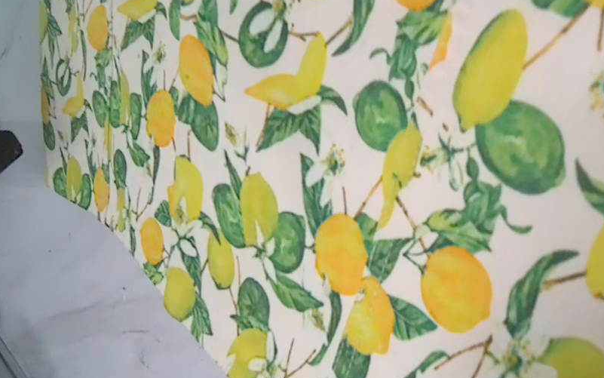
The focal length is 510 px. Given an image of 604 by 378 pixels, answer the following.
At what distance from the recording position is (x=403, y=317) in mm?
138

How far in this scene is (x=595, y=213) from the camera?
9.0 centimetres

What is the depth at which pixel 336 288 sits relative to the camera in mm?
163

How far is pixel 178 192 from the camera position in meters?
0.252

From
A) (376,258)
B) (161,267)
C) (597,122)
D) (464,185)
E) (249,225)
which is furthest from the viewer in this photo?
(161,267)

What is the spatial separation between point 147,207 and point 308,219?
13.2 cm

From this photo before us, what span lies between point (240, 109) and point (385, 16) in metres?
0.079

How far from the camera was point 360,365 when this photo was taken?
0.506 ft

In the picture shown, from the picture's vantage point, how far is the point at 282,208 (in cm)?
18.6

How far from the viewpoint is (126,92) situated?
29.5cm

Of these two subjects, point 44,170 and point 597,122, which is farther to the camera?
point 44,170

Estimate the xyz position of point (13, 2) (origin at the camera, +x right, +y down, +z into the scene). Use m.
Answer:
(-0.219, -0.136, 0.513)

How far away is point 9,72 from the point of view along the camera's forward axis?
52.9 centimetres

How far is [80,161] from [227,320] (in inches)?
7.23

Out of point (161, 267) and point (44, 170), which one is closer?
point (161, 267)

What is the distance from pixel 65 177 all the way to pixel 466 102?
1.089 ft

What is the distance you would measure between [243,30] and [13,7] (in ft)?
1.248

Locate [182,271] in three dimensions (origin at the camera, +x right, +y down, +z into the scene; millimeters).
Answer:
(-51, 37, 254)

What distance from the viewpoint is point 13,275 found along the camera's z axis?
54.4cm

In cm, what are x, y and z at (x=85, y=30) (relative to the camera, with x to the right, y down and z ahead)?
(-11.2, -7.9, 33.8)

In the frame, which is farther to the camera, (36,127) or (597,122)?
(36,127)

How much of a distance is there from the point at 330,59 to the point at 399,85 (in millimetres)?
31

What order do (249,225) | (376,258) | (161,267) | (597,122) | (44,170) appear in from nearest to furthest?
(597,122) → (376,258) → (249,225) → (161,267) → (44,170)
